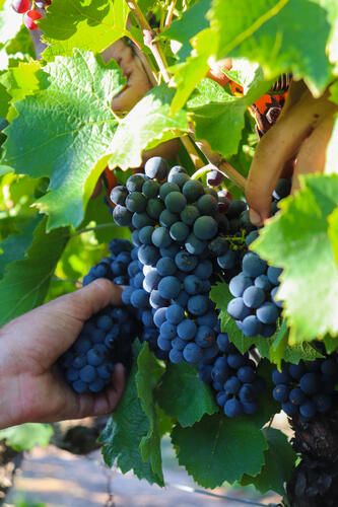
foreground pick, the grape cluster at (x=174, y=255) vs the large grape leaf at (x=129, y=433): The grape cluster
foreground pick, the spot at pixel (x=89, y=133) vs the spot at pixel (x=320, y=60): The spot at pixel (x=320, y=60)
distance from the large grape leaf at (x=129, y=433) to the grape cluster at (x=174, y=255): 188 millimeters
